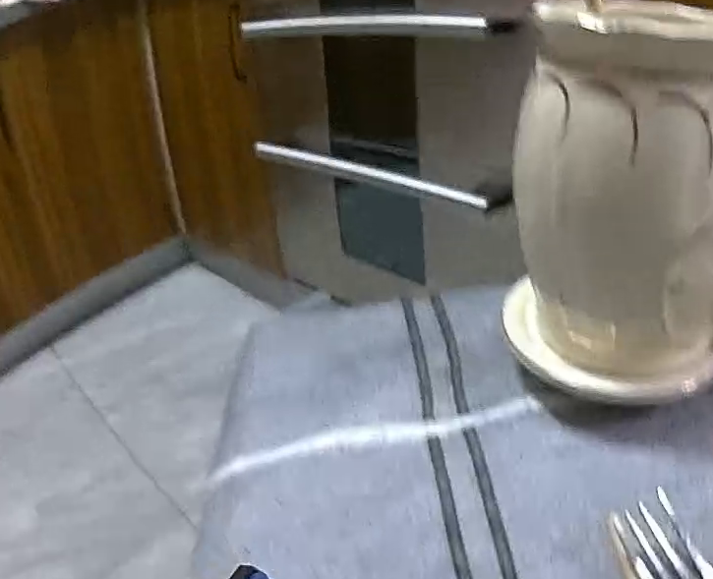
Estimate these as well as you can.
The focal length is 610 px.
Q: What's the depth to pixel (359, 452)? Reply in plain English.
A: The scene depth at pixel (359, 452) is 22.9 cm.
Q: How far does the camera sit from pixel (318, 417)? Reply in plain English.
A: From the viewpoint of this photo, pixel (318, 417) is 25.0 cm away.
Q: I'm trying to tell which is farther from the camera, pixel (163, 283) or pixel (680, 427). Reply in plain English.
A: Of pixel (163, 283) and pixel (680, 427), the more distant from the viewpoint is pixel (163, 283).
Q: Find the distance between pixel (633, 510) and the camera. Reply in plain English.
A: As far as I can tell, pixel (633, 510) is 18.5 cm from the camera.
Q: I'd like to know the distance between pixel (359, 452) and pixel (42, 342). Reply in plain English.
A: The Euclidean distance from pixel (359, 452) to pixel (42, 342) measures 138.5 cm.
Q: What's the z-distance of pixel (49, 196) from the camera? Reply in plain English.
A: The z-distance from the camera to pixel (49, 196) is 127.1 cm.
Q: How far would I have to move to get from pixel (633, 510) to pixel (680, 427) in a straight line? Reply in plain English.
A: The estimated distance from pixel (680, 427) to pixel (633, 510) is 5.1 cm.
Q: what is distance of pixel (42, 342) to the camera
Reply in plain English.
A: The distance from the camera to pixel (42, 342) is 136.6 cm.
